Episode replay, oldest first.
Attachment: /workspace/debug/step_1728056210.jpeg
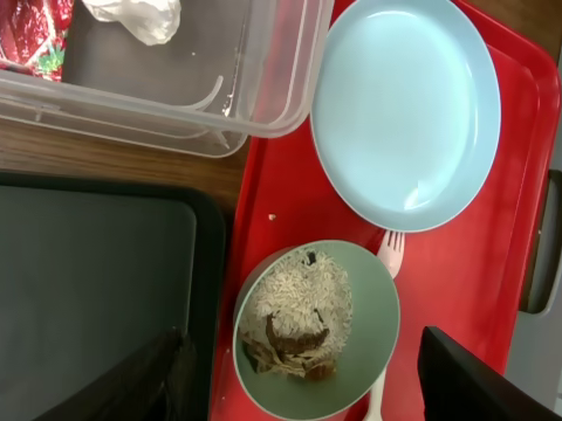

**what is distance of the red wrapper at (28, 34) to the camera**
From where the picture was taken, the red wrapper at (28, 34) is about 197 mm away.

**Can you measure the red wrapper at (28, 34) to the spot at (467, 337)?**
Going straight from the red wrapper at (28, 34) to the spot at (467, 337) covers 405 mm.

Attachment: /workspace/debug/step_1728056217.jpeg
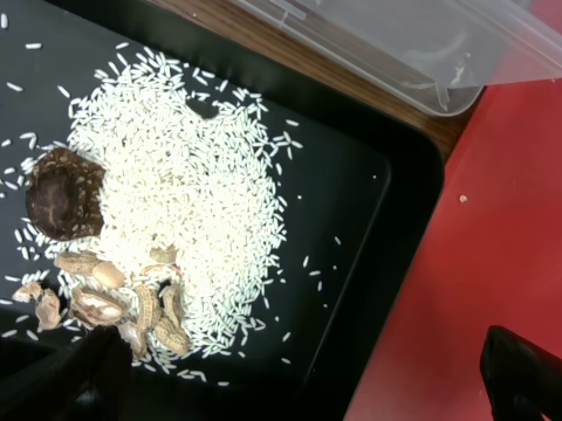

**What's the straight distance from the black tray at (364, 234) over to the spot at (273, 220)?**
The distance of the black tray at (364, 234) from the spot at (273, 220) is about 56 mm.

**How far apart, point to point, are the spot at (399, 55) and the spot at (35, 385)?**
The spot at (399, 55) and the spot at (35, 385) are 211 mm apart.

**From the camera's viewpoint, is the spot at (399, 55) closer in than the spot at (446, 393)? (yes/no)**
yes

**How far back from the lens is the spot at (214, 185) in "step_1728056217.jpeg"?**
The spot at (214, 185) in "step_1728056217.jpeg" appears at a camera distance of 204 mm.

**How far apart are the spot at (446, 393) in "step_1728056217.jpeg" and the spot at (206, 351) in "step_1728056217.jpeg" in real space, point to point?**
The direct distance between the spot at (446, 393) in "step_1728056217.jpeg" and the spot at (206, 351) in "step_1728056217.jpeg" works out to 166 mm.

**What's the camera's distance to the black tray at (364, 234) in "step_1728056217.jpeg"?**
The black tray at (364, 234) in "step_1728056217.jpeg" lies at roughly 223 mm from the camera.

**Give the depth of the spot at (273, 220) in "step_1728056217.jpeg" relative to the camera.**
In camera coordinates, the spot at (273, 220) in "step_1728056217.jpeg" has a depth of 213 mm.

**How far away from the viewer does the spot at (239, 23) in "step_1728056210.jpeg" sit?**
The z-distance from the camera to the spot at (239, 23) in "step_1728056210.jpeg" is 248 mm.

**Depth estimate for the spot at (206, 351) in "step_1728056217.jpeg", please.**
From the lens, the spot at (206, 351) in "step_1728056217.jpeg" is about 220 mm away.

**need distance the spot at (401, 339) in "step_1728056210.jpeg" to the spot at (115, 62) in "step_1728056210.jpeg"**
The spot at (401, 339) in "step_1728056210.jpeg" and the spot at (115, 62) in "step_1728056210.jpeg" are 299 mm apart.

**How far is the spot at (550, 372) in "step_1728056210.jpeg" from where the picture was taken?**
The estimated depth of the spot at (550, 372) in "step_1728056210.jpeg" from the camera is 349 mm.

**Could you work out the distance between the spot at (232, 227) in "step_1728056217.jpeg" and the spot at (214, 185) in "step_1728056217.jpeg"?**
The Euclidean distance from the spot at (232, 227) in "step_1728056217.jpeg" to the spot at (214, 185) in "step_1728056217.jpeg" measures 25 mm.

